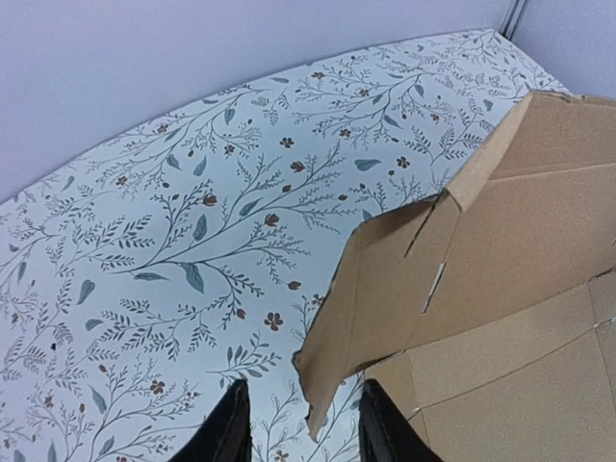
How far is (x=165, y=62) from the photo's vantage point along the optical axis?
358 millimetres

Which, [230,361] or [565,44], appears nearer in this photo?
[230,361]

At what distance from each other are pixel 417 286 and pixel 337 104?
12.32 inches

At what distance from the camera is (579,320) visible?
27.8 cm

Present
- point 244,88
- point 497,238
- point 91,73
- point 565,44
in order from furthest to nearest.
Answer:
point 565,44, point 244,88, point 91,73, point 497,238

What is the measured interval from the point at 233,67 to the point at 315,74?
12.2cm

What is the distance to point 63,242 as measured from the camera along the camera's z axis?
323 millimetres

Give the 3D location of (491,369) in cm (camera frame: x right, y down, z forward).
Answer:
(17.9, 13.8, 26.1)

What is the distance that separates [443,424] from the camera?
239 mm

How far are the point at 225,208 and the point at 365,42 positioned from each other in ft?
1.23

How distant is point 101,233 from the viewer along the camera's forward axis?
33.0 cm

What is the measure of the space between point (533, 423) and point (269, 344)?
28.2 cm

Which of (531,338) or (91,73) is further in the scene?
(91,73)

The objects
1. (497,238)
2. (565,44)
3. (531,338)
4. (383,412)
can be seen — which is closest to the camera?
(383,412)

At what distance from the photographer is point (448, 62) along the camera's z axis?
492mm

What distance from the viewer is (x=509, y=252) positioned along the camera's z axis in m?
0.19

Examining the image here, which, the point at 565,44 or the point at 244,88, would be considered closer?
the point at 244,88

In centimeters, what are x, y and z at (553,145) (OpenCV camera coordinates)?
(11.5, -3.7, 11.9)

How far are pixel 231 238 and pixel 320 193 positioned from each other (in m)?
0.11

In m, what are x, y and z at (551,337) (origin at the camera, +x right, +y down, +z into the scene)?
(0.268, 0.121, 0.272)

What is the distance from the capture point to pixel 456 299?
220 mm

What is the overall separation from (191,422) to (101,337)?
0.12 m

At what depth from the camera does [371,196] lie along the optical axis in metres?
0.35
